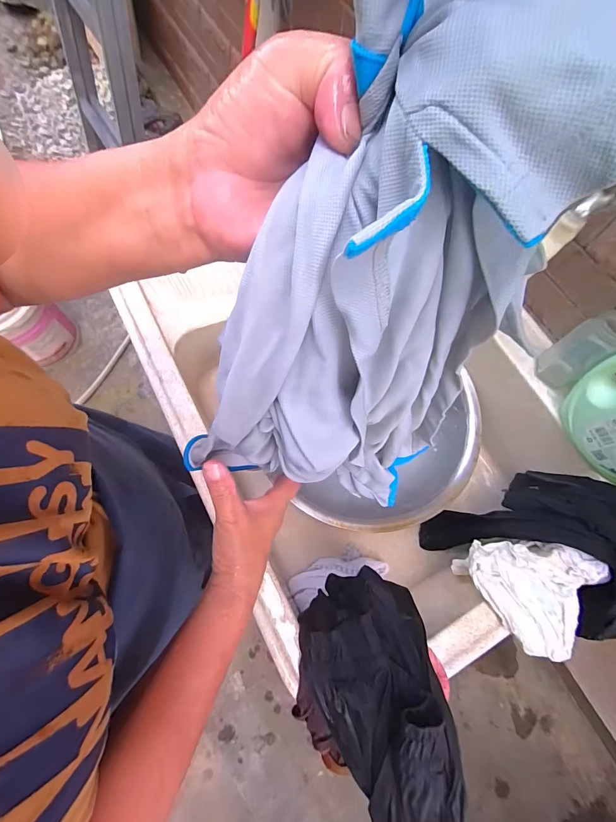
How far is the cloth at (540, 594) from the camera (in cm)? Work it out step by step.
Endpoints: (452, 559), (579, 623)
Real span ≈ 18.2 cm
Span in pixels = √((579 − 452)² + (623 − 559)²) = 142 px
Focal length ≈ 360 px
Distance from the camera = focal length × real span ÷ span in pixels = 360 × 18.2 ÷ 142 = 46.1 cm
